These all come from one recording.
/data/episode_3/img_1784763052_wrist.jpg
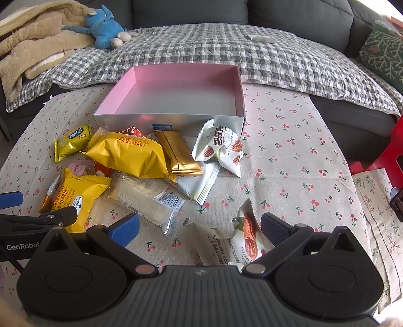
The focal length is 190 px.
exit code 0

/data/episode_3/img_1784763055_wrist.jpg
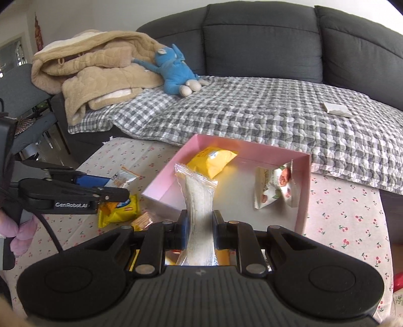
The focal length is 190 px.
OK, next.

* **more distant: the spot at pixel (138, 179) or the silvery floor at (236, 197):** the spot at pixel (138, 179)
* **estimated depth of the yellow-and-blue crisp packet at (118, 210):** 31 centimetres
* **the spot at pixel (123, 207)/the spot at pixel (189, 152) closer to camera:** the spot at pixel (123, 207)
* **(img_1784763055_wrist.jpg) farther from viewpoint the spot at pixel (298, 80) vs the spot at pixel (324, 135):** the spot at pixel (298, 80)
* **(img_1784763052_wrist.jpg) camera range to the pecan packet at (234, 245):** 15 centimetres
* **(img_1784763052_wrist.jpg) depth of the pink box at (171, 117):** 27 centimetres
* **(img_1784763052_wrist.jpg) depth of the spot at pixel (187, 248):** 19 centimetres
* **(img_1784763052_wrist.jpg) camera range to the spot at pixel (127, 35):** 55 centimetres
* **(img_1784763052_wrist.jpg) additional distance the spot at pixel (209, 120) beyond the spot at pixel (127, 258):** 19 centimetres
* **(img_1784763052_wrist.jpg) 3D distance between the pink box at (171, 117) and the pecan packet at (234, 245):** 20 centimetres
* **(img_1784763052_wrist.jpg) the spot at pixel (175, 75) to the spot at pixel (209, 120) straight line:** 22 centimetres
